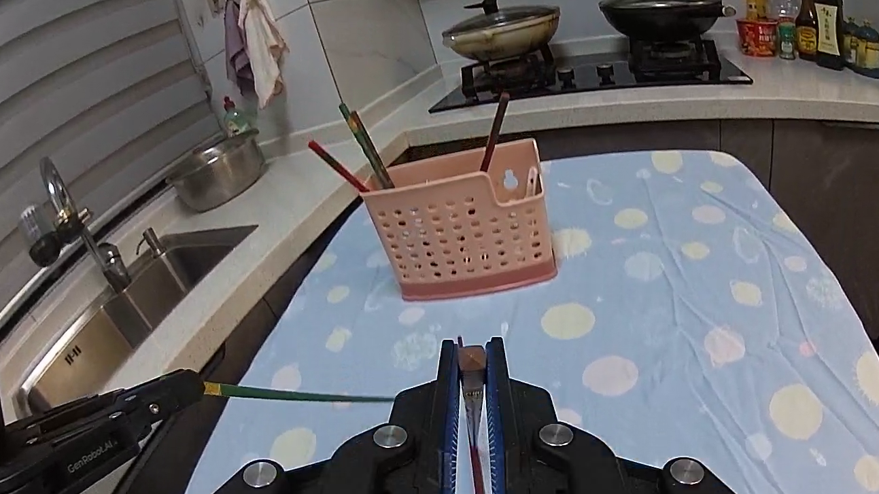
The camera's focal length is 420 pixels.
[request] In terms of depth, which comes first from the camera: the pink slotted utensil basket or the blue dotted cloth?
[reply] The blue dotted cloth.
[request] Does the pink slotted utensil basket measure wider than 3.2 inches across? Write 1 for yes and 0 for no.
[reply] 1
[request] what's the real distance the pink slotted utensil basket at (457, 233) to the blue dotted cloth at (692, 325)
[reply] About 9.9 inches.
